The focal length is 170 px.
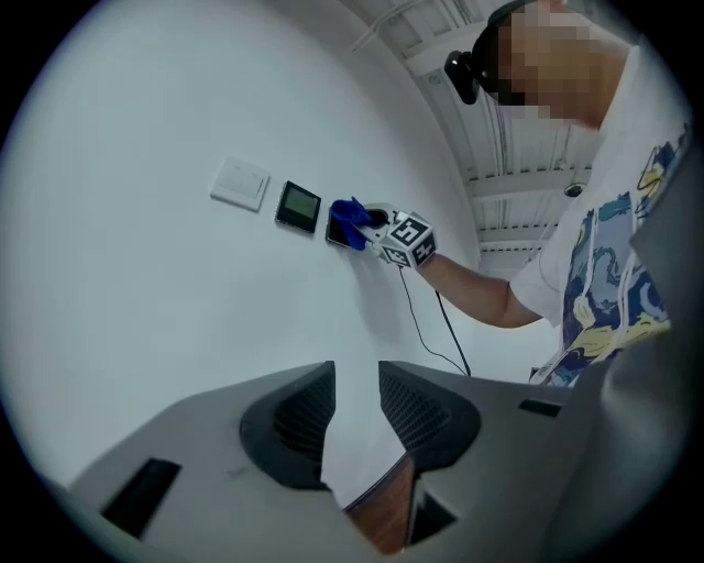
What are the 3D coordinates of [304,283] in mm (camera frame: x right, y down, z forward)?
(-101, 4, 333)

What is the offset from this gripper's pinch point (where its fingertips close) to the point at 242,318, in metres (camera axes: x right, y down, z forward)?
(-0.194, 0.009, 0.136)

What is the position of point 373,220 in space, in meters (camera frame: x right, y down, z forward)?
(0.045, -0.138, 0.359)

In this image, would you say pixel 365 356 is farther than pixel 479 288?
Yes

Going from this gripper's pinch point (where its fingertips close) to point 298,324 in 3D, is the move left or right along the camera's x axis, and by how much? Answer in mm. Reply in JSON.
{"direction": "left", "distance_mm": 118}

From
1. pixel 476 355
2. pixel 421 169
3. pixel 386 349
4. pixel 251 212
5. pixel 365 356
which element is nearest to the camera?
pixel 251 212

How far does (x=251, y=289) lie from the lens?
10.20 inches

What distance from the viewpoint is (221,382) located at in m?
0.208

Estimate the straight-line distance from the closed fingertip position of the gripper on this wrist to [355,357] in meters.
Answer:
0.355

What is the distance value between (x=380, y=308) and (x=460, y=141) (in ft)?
7.268

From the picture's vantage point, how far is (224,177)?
0.693 feet

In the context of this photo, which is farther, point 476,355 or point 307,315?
point 476,355

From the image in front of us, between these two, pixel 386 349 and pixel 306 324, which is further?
pixel 386 349

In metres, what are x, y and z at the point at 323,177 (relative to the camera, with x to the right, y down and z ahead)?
(-0.072, -0.257, 0.368)

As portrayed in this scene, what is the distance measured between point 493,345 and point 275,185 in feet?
8.378

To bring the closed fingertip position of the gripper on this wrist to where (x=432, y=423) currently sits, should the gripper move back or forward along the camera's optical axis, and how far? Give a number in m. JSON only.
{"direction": "back", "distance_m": 0.050}

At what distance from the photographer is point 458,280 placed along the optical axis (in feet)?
1.066

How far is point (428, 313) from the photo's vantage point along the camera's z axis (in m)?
0.789

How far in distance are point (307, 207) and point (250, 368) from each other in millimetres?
333

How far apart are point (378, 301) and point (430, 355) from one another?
60.2 cm

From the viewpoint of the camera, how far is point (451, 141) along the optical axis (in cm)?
140.6

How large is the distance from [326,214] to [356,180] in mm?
180

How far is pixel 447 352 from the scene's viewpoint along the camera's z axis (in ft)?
3.484

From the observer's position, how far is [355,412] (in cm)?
41.8

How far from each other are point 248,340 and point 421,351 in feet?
2.500

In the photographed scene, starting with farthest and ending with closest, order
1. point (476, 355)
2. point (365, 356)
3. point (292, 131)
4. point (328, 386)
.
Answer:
point (476, 355)
point (365, 356)
point (292, 131)
point (328, 386)

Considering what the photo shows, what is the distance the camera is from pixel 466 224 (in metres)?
2.094
